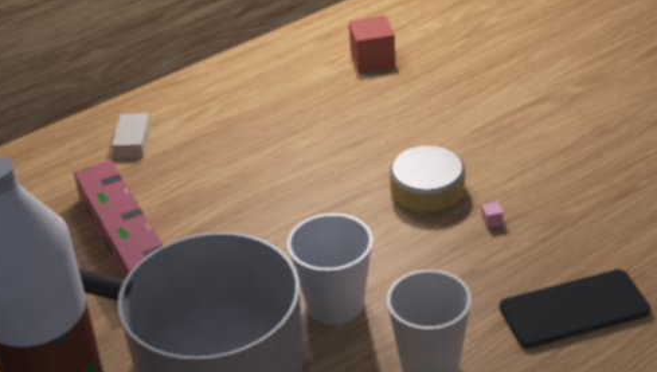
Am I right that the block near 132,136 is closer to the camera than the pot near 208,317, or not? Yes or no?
No.
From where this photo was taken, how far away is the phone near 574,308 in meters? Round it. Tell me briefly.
About 1.3 metres.
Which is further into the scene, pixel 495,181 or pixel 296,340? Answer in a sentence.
Pixel 495,181, it's more distant.
